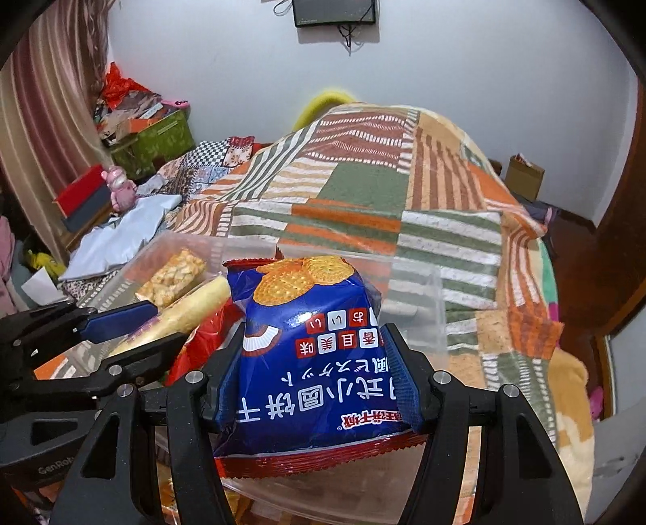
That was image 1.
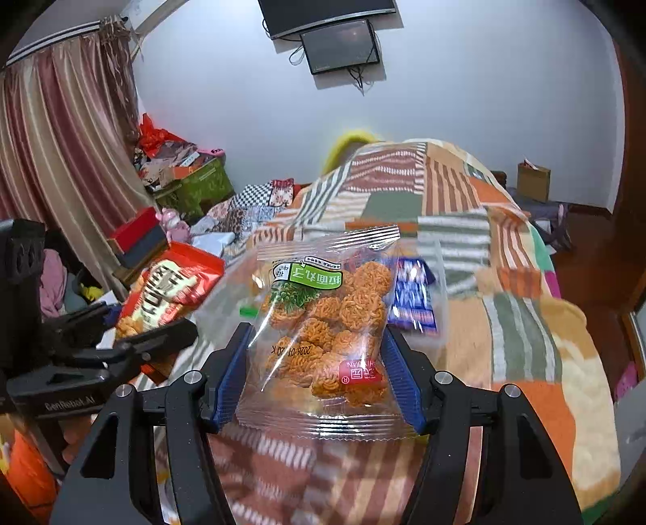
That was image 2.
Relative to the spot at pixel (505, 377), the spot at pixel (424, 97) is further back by 0.890 meters.
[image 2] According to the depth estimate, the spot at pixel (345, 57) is 0.975 meters from the camera.
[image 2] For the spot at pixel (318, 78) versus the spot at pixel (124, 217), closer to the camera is the spot at pixel (318, 78).
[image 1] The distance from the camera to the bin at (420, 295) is 0.221 meters.
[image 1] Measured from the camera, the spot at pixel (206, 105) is 1.258 meters away.
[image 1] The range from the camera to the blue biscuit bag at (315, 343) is 0.088 meters.
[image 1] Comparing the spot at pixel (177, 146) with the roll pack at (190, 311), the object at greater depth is the spot at pixel (177, 146).
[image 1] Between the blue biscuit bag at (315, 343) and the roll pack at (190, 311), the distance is 0.078 meters.
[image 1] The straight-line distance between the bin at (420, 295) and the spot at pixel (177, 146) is 1.681 meters.
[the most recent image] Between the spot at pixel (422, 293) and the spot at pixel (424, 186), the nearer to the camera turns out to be the spot at pixel (422, 293).
